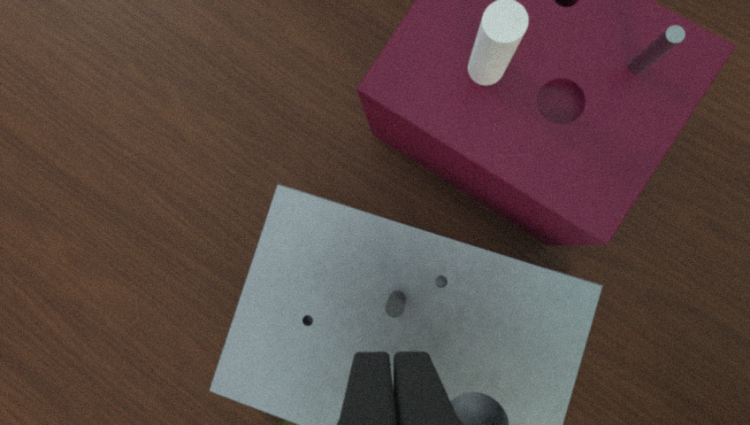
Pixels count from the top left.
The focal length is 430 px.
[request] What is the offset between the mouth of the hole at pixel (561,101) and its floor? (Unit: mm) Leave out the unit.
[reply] 4
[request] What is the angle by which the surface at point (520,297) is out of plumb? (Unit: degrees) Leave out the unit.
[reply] 90
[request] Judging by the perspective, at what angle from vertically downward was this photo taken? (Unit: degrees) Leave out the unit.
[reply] 7
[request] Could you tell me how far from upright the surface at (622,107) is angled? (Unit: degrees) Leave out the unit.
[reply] 90
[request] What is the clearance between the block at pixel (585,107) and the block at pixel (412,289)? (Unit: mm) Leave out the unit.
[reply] 11
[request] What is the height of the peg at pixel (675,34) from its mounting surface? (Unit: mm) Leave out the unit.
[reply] 21
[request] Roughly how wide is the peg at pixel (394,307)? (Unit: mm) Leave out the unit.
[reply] 6
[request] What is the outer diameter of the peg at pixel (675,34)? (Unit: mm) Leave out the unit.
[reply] 5
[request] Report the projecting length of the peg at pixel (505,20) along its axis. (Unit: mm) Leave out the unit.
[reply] 30
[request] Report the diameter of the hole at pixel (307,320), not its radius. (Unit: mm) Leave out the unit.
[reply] 4
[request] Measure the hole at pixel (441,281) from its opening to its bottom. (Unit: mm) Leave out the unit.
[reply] 6
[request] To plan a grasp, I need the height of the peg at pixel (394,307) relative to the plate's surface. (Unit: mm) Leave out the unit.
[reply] 26
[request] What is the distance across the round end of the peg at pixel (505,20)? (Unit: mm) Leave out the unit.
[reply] 12
